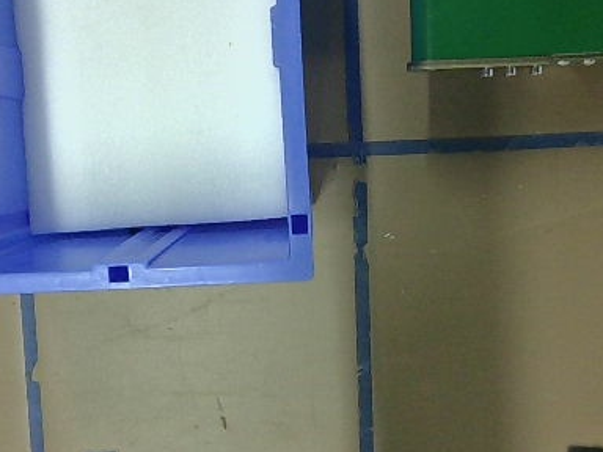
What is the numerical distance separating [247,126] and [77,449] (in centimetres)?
27.3

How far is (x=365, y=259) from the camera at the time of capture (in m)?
0.513

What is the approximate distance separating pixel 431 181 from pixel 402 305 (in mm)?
90

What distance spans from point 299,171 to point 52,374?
27.9cm

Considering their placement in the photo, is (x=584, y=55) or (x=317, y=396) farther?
(x=317, y=396)

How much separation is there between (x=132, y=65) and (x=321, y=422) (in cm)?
28.3

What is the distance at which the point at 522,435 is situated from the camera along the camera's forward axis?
20.76 inches

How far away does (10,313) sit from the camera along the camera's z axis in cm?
52.5

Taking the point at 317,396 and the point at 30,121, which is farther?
the point at 317,396

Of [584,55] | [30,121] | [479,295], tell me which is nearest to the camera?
[584,55]

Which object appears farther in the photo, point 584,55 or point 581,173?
point 581,173

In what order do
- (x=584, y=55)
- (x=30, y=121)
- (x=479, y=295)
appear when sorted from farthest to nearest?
(x=479, y=295) → (x=30, y=121) → (x=584, y=55)

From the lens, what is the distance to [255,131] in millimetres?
470

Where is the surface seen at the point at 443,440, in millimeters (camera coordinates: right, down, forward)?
(102, 154, 529)

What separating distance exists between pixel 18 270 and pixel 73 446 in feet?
0.672

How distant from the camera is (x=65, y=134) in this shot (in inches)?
18.58

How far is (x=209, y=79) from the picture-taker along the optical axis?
1.532 ft

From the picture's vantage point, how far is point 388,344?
1.709 feet

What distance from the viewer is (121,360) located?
0.528 metres

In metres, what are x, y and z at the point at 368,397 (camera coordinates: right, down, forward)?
(0.048, 0.123, 0.526)

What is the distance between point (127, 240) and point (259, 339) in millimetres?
126

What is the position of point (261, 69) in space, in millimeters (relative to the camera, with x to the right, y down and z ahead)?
(-26, -101, 465)

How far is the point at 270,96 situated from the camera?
0.467 meters
